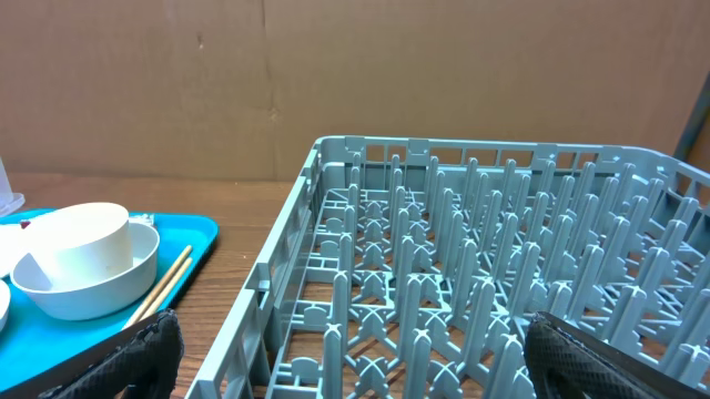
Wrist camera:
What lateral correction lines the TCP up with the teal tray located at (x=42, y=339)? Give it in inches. Best guess: 10.7in to the left.
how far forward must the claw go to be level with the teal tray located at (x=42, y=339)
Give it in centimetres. Close to 15.9cm.
